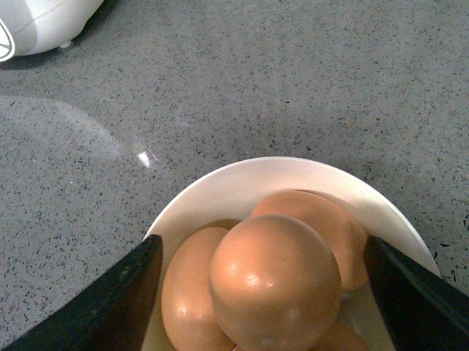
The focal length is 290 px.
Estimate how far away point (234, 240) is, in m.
0.083
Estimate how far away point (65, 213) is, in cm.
19.9
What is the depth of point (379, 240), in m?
0.094
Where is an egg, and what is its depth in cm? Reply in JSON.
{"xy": [274, 281], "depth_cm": 7.6}
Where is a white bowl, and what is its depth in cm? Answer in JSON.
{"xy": [223, 197], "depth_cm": 13.9}
